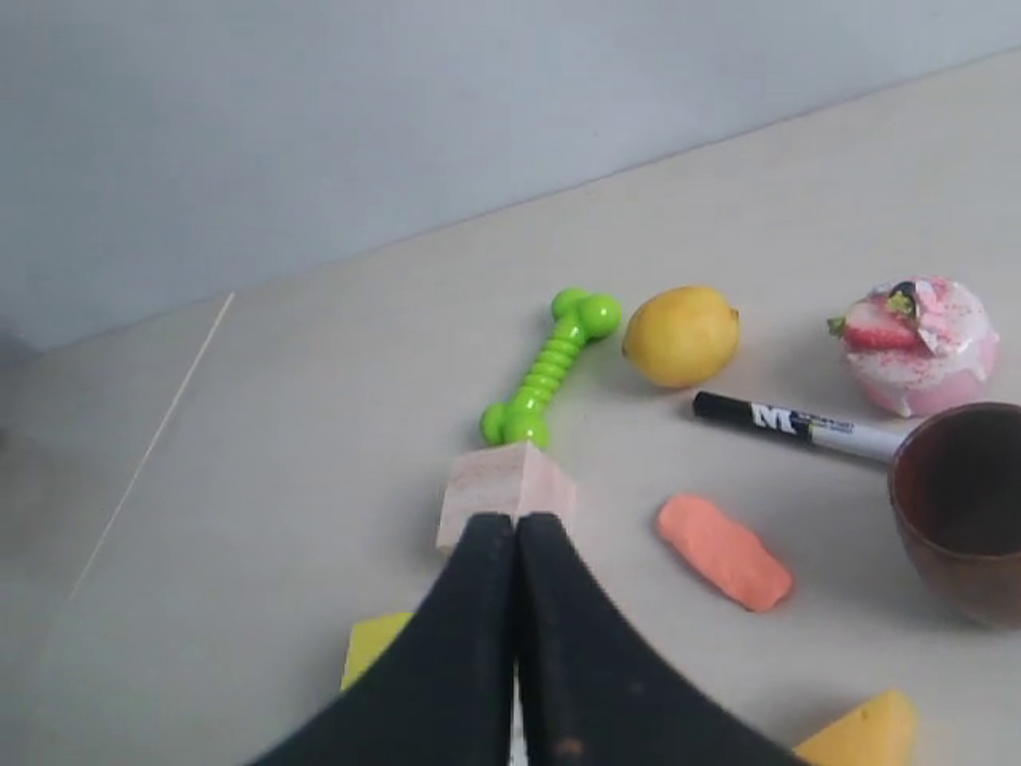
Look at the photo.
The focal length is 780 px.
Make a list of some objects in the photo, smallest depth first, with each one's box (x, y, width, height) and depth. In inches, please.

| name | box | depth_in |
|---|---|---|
| brown cup | [889, 402, 132, 225] | 13.0 |
| pink strawberry cupcake | [828, 278, 171, 140] | 14.8 |
| black and white marker | [692, 391, 213, 72] | 15.4 |
| orange sausage-shaped object | [657, 495, 136, 118] | 16.2 |
| yellow lemon | [622, 286, 118, 102] | 18.1 |
| pink block | [437, 442, 139, 112] | 18.2 |
| green bone toy | [480, 287, 142, 161] | 22.2 |

